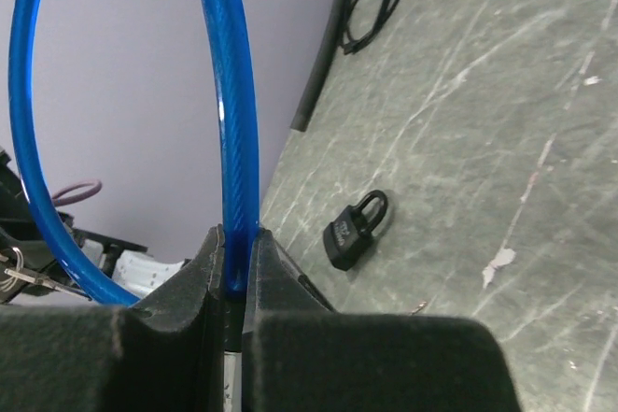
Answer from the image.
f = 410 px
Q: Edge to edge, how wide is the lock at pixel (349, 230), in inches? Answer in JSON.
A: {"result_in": 1.9}
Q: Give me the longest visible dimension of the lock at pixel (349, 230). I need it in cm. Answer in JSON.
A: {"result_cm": 8.7}
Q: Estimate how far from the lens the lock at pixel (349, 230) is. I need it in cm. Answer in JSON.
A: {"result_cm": 41.9}
